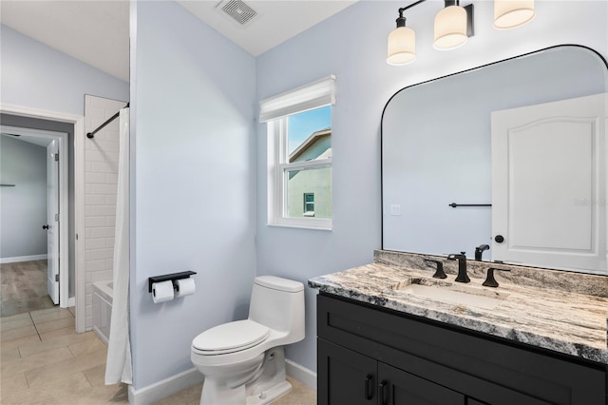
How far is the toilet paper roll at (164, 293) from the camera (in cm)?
201.6
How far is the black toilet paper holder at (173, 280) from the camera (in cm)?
210.9
